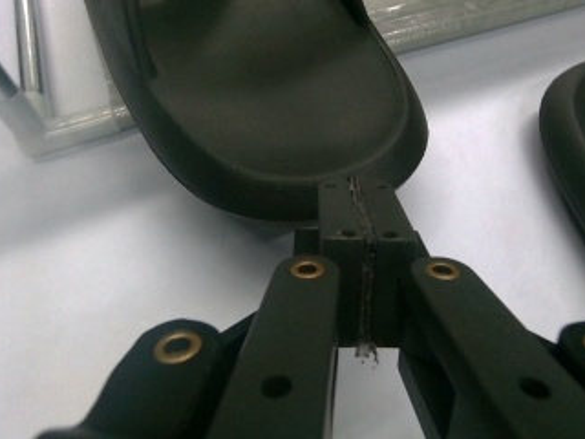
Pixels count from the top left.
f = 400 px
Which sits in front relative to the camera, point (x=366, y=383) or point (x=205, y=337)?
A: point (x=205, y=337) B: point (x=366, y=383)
A: point (x=205, y=337)
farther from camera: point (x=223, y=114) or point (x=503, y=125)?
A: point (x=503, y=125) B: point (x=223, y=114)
A: point (x=503, y=125)
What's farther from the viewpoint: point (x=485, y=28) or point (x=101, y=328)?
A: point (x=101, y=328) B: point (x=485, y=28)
B: point (x=485, y=28)
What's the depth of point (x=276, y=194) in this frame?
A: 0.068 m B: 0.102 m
B: 0.102 m
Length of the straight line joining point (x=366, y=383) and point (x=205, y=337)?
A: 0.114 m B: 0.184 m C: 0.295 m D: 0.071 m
D: 0.071 m
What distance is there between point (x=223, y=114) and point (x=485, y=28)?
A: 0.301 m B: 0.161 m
B: 0.161 m
